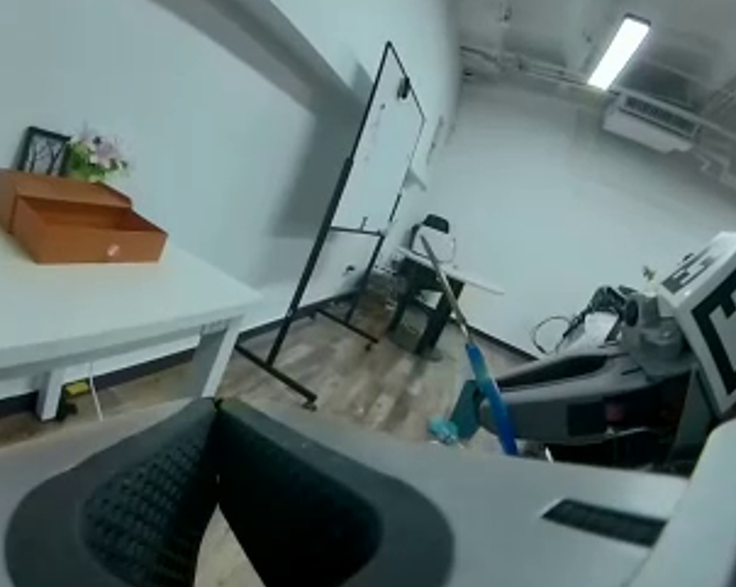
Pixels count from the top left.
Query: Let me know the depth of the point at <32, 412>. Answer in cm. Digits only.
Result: 95.8
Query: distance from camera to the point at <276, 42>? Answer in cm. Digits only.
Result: 130.6
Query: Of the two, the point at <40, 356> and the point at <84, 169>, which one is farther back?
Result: point at <84, 169>
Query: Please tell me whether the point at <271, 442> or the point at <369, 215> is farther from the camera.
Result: point at <369, 215>
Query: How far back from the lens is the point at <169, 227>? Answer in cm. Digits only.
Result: 118.6
